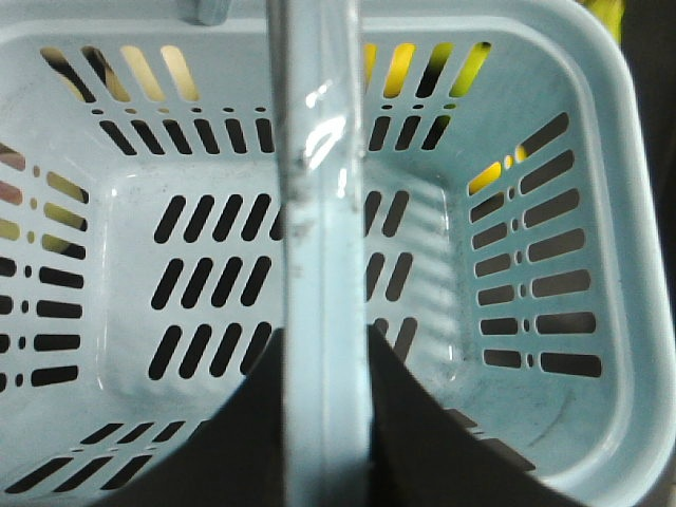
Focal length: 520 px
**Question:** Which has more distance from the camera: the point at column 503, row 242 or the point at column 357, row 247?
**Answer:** The point at column 503, row 242.

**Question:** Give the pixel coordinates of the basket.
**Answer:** column 623, row 265

